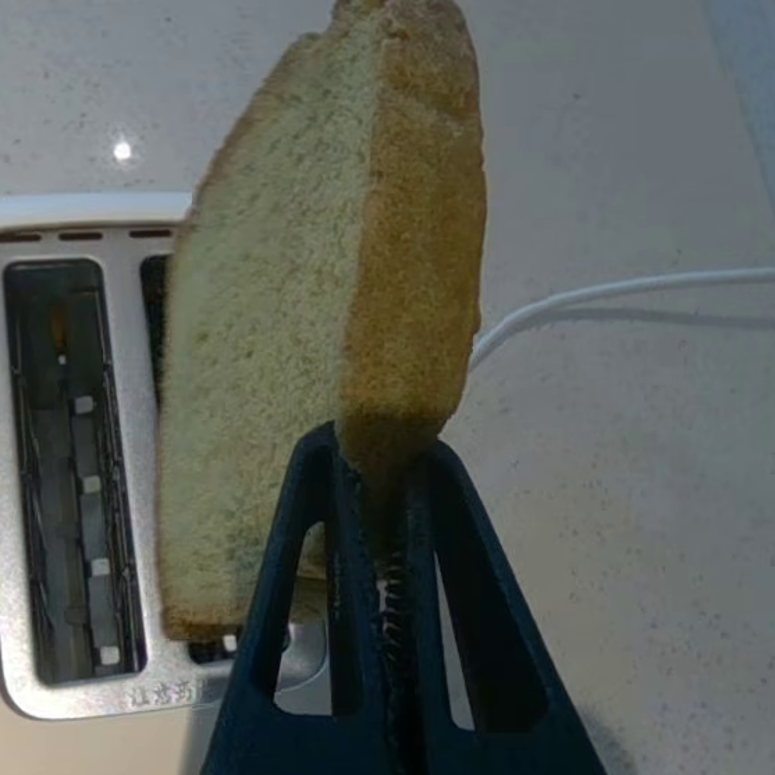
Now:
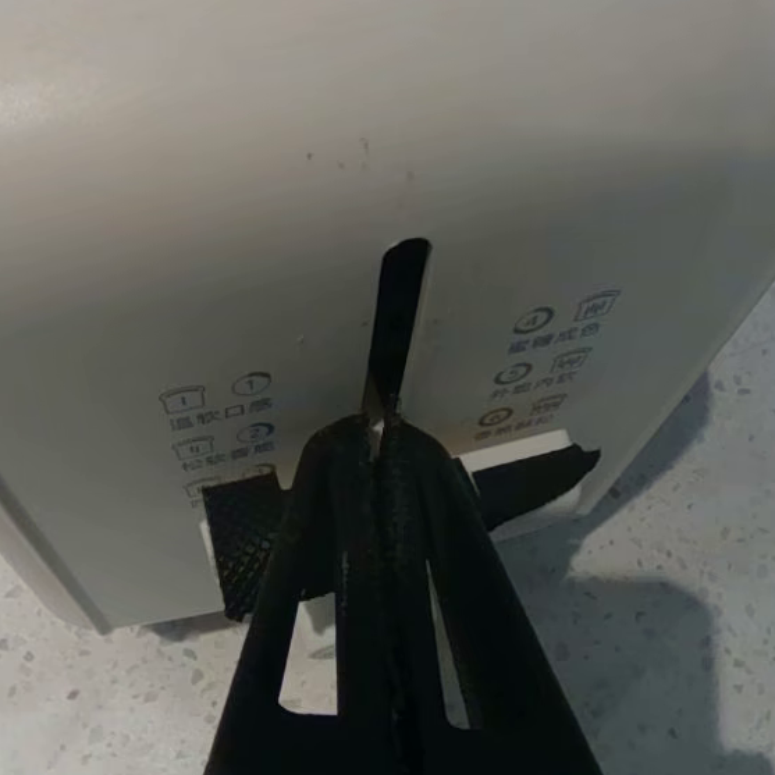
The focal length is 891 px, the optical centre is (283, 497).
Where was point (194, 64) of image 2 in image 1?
out of view
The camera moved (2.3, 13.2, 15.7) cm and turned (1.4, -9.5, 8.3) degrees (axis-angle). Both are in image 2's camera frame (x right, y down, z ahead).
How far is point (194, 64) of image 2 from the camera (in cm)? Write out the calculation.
In image 1: out of view, so can't triangulate
Estimated depth ≈ 7.8 cm
